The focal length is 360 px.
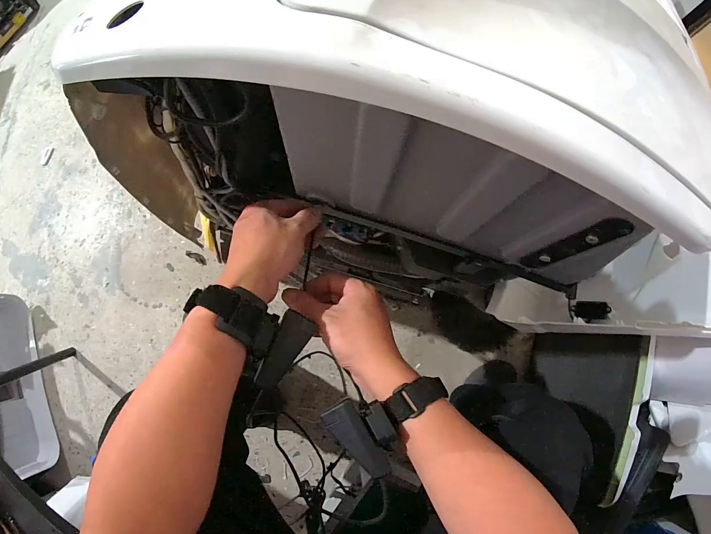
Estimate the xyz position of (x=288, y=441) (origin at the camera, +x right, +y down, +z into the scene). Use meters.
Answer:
(-0.146, 0.361, 0.684)

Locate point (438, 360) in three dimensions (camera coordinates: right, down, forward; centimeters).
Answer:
(17.7, 19.9, 73.9)

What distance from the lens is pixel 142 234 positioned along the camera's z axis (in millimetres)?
728

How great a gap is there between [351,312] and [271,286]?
0.234 feet

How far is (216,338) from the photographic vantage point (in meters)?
0.237

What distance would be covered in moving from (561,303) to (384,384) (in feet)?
1.532

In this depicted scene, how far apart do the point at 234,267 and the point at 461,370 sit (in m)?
0.617

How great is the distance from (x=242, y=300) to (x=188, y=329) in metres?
0.046

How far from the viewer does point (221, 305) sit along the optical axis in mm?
246

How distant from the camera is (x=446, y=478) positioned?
23.1 centimetres

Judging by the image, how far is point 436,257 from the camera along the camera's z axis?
0.428 meters

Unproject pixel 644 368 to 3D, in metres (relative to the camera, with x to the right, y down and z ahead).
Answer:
(0.516, 0.171, 0.473)

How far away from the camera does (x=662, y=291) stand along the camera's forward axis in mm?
446

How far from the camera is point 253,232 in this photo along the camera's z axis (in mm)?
285

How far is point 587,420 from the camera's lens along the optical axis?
519 millimetres

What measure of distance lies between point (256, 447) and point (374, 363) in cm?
56.2

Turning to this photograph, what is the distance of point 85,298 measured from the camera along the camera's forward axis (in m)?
0.704
